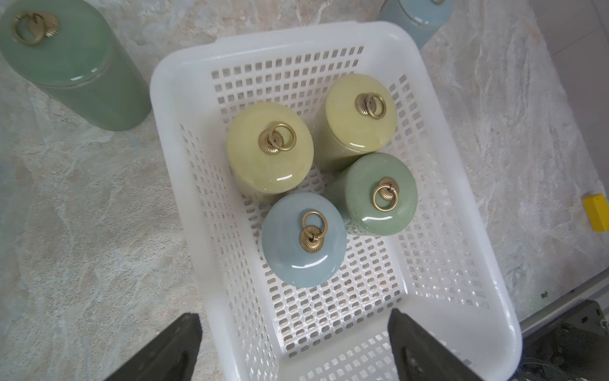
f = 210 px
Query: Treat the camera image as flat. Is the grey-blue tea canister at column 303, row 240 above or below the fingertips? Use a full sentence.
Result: The grey-blue tea canister at column 303, row 240 appears above the fingertips in the camera image.
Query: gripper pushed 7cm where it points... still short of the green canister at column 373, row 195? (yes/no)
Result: Yes
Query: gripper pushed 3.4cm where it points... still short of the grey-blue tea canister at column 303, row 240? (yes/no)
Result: Yes
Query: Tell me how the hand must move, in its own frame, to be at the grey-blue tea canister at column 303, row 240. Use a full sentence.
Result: In the gripper's own frame, the offset from the fingertips to the grey-blue tea canister at column 303, row 240 is 0.2in right, 0.9in down and 3.2in forward.
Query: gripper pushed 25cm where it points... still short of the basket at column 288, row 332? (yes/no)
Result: No
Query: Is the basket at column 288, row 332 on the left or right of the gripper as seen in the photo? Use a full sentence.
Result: To bring the tool in line with the basket at column 288, row 332, nudge it left.
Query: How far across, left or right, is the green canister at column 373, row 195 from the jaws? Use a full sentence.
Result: Seen from the wrist camera, the green canister at column 373, row 195 is offset from the fingertips by 2.8in right.
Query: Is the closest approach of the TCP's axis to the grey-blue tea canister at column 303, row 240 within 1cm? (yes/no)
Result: No
